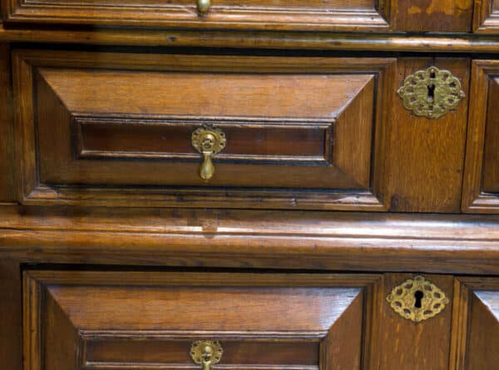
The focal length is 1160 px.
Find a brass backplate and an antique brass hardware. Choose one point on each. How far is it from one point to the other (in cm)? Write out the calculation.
Brass backplate: pixel (417, 299), depth ≈ 129.1 cm
Antique brass hardware: pixel (431, 92), depth ≈ 124.8 cm
Offset across the image ≈ 22.8 cm
Depth offset = 129.1 − 124.8 = 4.3 cm
Distance = √(offset across the image² + depth offset²) = √(22.8² + 4.3²) = 23.2 cm
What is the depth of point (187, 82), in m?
1.247
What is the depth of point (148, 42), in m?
1.226
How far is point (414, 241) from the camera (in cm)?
125.6
